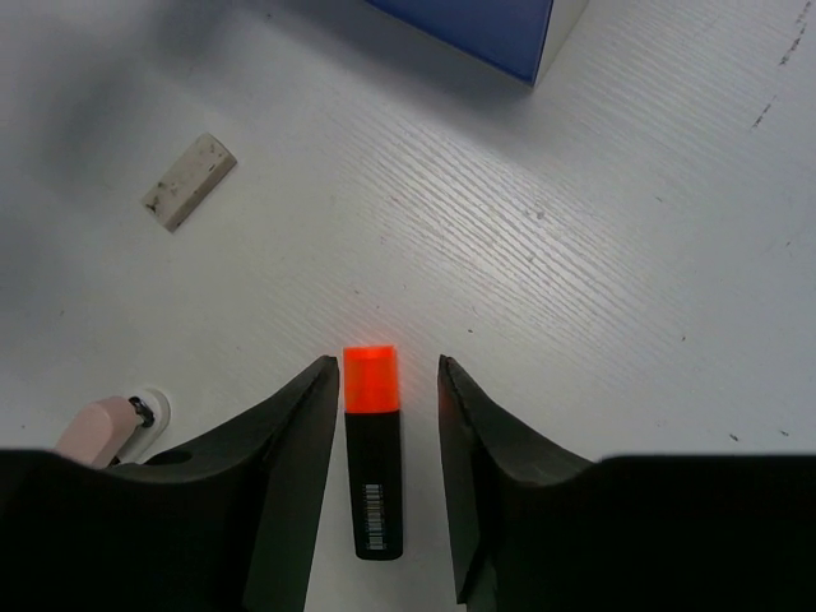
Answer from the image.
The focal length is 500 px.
How much approach distance remains between the fingertips and the pinkish-beige eraser @ x=103, y=430 in m? Digits only.

0.023

The orange-red highlighter sits on which side of the fingers, left or right?

left

How far does the arm still need to advance before the fingertips are even with the orange-red highlighter in m? Digits only.

0.019

How much do the fingers need to go left or right to get in line with the box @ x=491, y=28 in m?

right by 0.043

What is the Euclidean distance from the gripper fingertips to the grey eraser @ x=189, y=182 in m? Digits only.

0.184

How far is the box beyond where the jaws currently end, along the gripper axis in m? Digits only.

0.164

How far is the pinkish-beige eraser @ x=103, y=430 laterally from where the fingertips are in m?

left by 0.138

